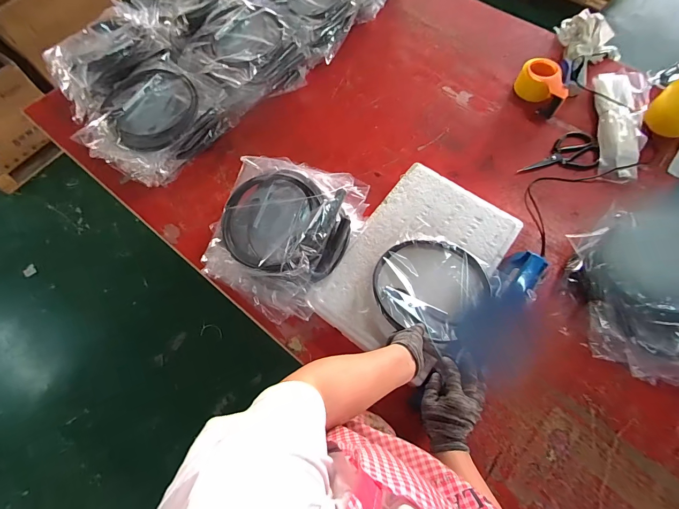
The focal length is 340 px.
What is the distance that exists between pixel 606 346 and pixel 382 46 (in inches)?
37.87

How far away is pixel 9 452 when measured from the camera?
1219 mm

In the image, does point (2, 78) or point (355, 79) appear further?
point (2, 78)

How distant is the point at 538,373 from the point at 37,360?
174.1 centimetres

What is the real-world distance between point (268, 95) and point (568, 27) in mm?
922

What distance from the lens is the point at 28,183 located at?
64.41 inches

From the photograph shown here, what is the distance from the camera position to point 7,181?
158.1cm

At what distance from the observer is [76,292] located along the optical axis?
4.844 feet

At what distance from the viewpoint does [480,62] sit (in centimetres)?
100.2

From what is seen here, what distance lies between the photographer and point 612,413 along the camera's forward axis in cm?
62.4

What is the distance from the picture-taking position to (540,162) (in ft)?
2.793

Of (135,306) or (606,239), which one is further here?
(135,306)

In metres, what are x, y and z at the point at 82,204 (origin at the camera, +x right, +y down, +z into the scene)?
(-1.213, -0.237, 1.613)

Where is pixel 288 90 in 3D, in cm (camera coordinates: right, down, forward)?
(-14.2, -45.6, 94.9)

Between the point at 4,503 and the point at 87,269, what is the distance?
0.845 m

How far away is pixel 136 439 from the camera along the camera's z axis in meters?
1.284

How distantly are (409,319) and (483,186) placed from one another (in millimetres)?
428

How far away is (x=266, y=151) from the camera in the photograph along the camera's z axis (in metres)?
0.897

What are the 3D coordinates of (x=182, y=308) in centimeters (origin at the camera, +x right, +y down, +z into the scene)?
(-65.9, 22.8, 143.1)

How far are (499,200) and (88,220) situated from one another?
5.686ft

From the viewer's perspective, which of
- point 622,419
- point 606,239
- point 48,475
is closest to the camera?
point 622,419

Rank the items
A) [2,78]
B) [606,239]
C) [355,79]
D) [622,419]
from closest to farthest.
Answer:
[622,419], [606,239], [355,79], [2,78]

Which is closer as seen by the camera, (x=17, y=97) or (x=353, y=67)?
(x=353, y=67)
